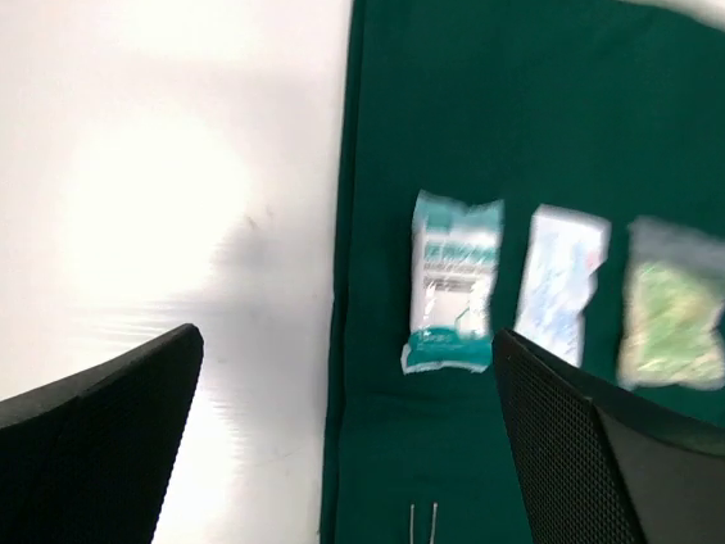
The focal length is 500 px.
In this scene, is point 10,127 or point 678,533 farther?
point 10,127

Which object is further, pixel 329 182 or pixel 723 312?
pixel 723 312

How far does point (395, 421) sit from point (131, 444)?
0.225 meters

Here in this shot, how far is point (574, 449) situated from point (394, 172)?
0.766 ft

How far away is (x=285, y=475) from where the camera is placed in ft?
0.985

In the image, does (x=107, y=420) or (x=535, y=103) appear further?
(x=535, y=103)

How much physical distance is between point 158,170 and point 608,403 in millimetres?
256

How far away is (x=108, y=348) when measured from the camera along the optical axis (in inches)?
10.79

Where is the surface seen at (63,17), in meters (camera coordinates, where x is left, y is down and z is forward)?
(0.156, -0.133, 0.262)

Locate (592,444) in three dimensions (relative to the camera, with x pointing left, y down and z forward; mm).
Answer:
(-39, 29, 84)

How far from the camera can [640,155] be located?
0.347m

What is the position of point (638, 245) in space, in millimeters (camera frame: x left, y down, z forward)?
(-188, -18, 339)

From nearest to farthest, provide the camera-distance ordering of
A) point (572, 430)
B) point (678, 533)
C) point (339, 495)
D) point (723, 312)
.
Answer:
point (678, 533), point (572, 430), point (339, 495), point (723, 312)

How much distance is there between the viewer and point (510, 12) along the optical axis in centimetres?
31.8

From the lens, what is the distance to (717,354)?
34.9 cm

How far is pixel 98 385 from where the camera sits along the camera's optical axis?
0.096 metres

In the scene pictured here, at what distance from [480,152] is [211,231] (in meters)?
0.172

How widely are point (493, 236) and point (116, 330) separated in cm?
22.2

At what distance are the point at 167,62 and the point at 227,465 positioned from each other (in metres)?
0.230

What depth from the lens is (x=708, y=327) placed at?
0.349m

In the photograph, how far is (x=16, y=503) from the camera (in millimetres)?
72

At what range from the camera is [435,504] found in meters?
0.322

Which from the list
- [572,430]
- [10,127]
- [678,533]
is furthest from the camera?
[10,127]
